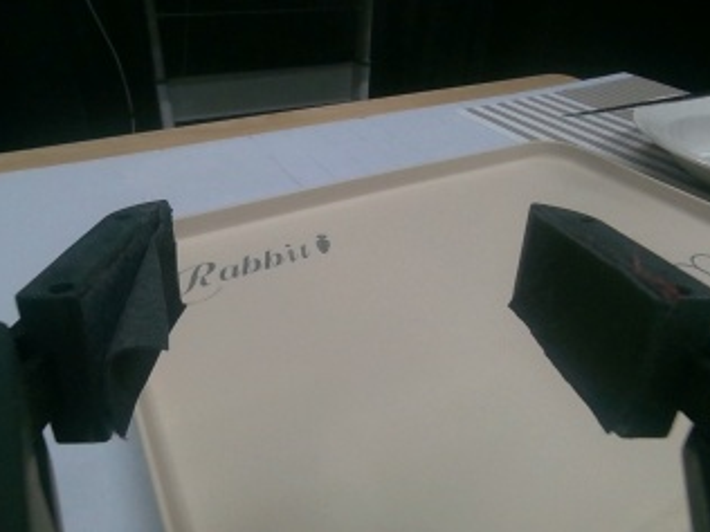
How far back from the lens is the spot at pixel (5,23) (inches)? Around 51.6 in.
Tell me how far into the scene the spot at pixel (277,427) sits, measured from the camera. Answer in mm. Around 196 mm.
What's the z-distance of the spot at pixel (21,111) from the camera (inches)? Around 56.5 in.
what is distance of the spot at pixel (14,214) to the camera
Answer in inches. Around 12.4 in.
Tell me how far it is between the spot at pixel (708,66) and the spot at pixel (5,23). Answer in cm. Around 177.6 cm.
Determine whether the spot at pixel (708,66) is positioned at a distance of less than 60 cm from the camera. No.
